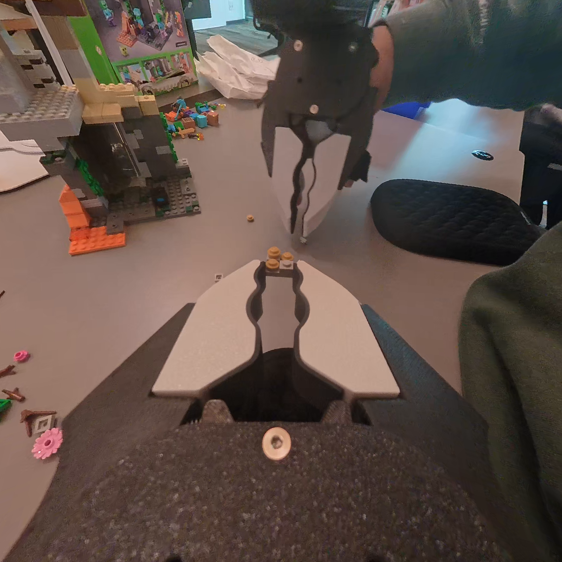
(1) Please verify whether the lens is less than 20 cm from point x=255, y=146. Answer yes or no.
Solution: No
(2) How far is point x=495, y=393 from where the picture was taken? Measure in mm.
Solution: Roughly 158 mm
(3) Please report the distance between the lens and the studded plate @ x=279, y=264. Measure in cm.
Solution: Roughly 13.5 cm
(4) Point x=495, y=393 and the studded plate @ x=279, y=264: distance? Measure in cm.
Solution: Roughly 16.9 cm
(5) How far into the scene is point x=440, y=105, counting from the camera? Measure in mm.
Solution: Roughly 561 mm
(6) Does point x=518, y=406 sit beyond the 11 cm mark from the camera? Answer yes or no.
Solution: Yes
